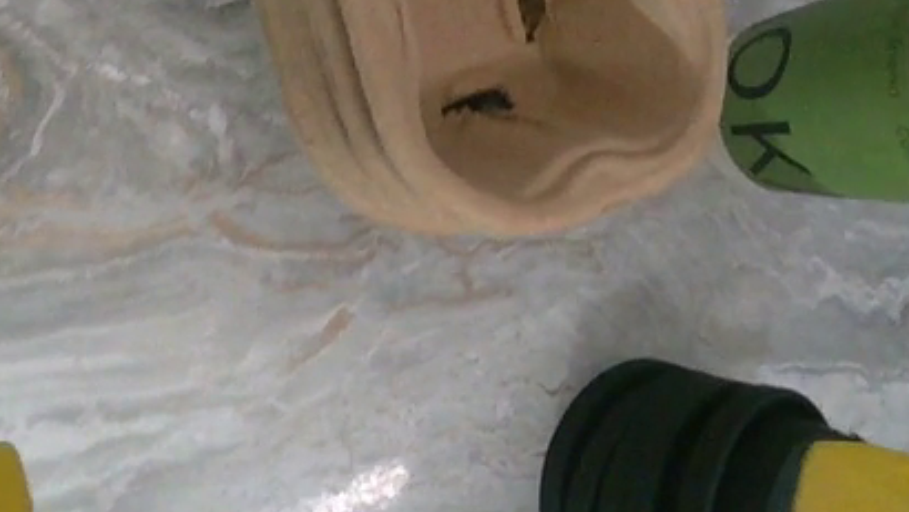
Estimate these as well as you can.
Q: Sorting by position in the frame with the highest in the image listed first, which of the carrier at (488,9) or the takeout coffee at (854,87) comes first?
A: the carrier
Q: Of the carrier at (488,9) or the takeout coffee at (854,87), which one would someone be wrong to call the one on the right in this photo?
A: the carrier
Q: If this camera image were flipped horizontally twice, which side of the takeout coffee at (854,87) would the carrier at (488,9) be on: right or left?
A: left
